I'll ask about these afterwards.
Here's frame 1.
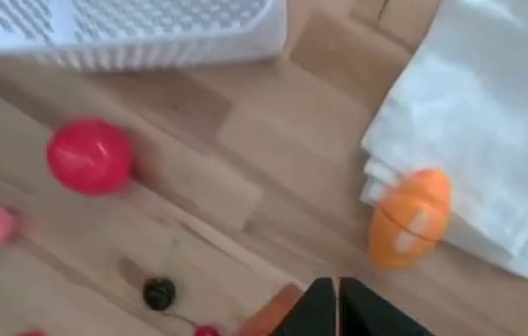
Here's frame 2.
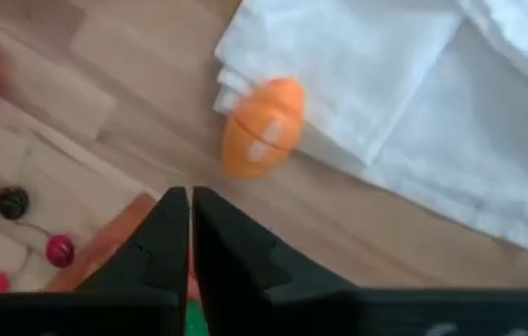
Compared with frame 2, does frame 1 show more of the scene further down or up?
Up

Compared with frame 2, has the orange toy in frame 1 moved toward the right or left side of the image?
Right

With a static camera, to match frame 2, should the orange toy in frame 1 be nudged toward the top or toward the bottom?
Toward the top

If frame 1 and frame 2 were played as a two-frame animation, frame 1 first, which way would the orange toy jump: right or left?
Left

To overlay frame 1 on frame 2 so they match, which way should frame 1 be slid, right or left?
Left

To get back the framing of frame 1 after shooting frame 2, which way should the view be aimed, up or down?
Up

